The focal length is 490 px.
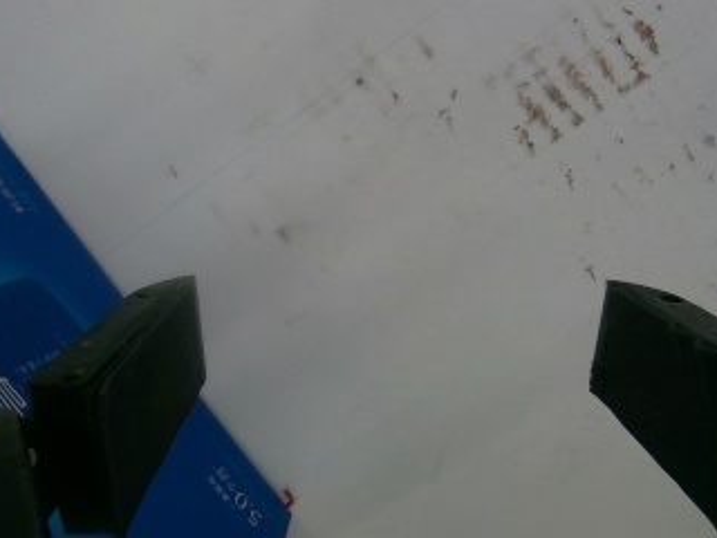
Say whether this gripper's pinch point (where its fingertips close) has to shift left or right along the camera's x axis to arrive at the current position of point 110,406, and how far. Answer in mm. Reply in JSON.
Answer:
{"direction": "left", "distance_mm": 40}

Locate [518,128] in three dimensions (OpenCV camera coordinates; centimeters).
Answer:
(7.1, -6.3, 21.9)

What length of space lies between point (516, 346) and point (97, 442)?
20.5 cm

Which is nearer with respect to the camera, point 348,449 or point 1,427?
point 1,427

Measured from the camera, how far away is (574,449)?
0.243 meters

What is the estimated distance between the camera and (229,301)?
23.3 centimetres

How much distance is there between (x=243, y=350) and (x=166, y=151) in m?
0.100

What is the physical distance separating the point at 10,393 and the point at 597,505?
10.35 inches

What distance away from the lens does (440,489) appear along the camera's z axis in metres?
0.248

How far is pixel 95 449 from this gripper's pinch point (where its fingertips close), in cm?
6.8

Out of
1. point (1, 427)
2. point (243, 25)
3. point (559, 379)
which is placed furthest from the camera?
point (559, 379)

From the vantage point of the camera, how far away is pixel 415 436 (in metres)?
0.243

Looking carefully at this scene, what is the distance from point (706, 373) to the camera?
0.071 meters

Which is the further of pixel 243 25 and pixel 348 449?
pixel 348 449

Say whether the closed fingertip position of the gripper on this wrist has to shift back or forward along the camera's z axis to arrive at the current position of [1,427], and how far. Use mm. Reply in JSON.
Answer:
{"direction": "back", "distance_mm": 54}

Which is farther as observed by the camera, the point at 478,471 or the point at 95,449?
the point at 478,471

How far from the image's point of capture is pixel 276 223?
0.226m

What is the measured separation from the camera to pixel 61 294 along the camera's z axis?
0.190 meters

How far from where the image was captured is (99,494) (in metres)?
0.064

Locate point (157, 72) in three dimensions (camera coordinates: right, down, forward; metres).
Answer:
(-0.090, -0.088, 0.216)

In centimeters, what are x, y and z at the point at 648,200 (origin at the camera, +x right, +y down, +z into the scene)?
(13.2, -3.1, 22.4)

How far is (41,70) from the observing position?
0.217 metres

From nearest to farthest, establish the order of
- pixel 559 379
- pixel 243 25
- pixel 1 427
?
1. pixel 1 427
2. pixel 243 25
3. pixel 559 379

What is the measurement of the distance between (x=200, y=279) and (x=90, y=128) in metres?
0.085

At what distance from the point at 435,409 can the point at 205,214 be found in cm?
14.6

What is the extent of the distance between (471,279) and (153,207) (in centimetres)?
15.3

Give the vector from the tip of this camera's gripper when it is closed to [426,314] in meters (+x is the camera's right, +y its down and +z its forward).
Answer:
(0.025, 0.014, 0.119)
